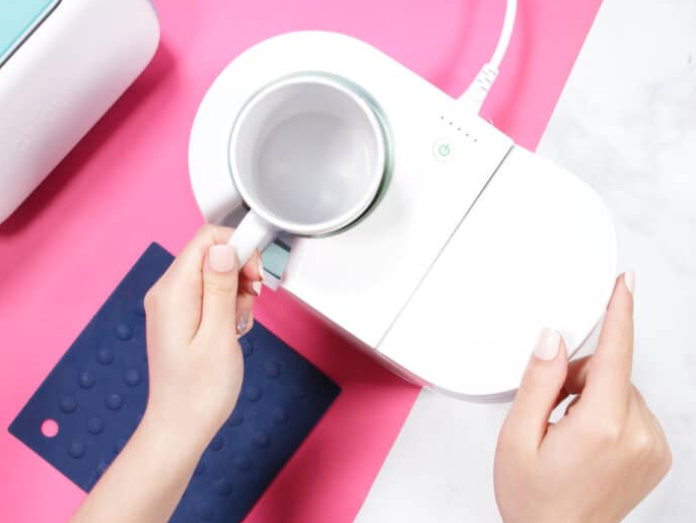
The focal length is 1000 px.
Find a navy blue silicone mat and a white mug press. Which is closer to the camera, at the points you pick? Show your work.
Navy blue silicone mat: at (121, 399), depth ≈ 73.1 cm
White mug press: at (420, 223), depth ≈ 58.7 cm
Compare the depths: 58.7 < 73.1
Closer: white mug press
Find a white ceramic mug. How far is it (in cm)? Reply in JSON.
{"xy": [305, 160], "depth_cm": 57.6}
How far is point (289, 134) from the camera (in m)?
0.57
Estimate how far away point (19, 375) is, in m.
0.74
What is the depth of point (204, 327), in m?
0.55
